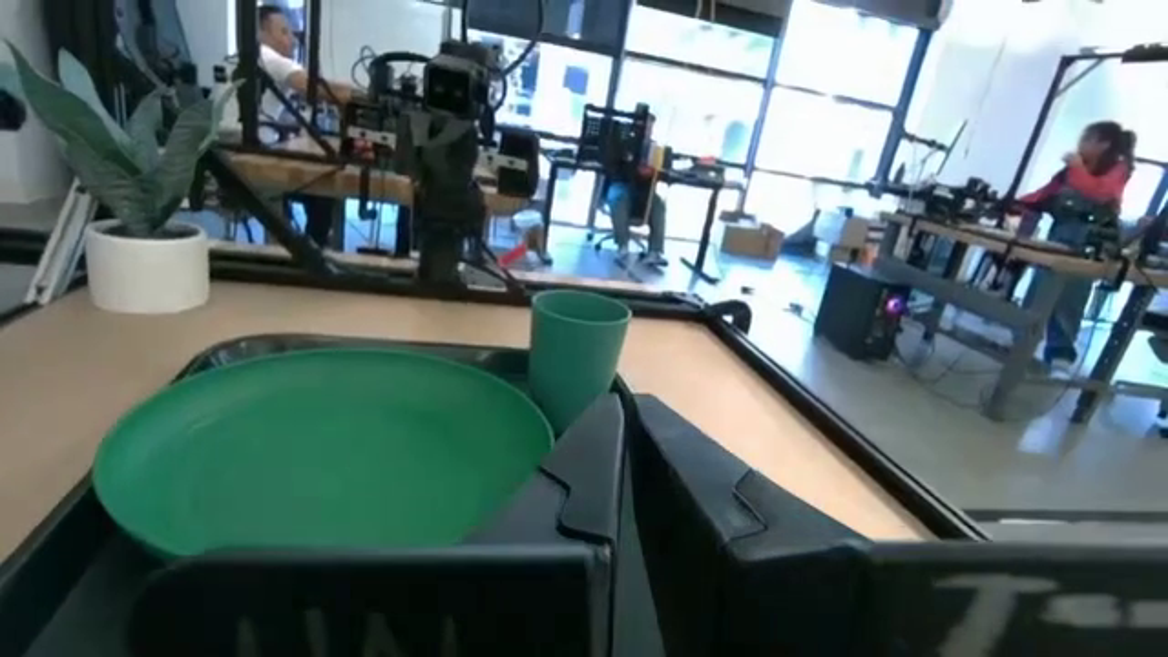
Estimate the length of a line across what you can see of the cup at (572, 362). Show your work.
Physical span: about 6.5 cm
Edge pixels: (531, 358), (616, 367)
Span in pixels = sqrt((616 - 531)^2 + (367 - 358)^2) = 85 px
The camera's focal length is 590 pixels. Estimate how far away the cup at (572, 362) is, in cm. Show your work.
Depth = focal length * physical span / span in pixels = 590 * 6.5 / 85 = 45.1 cm
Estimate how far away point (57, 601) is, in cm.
26.4
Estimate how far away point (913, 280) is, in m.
3.53
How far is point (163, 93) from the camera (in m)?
0.59
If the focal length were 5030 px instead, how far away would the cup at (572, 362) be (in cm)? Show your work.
Depth = focal length * physical span / span in pixels = 5030 * 6.5 / 85 = 384.6 cm
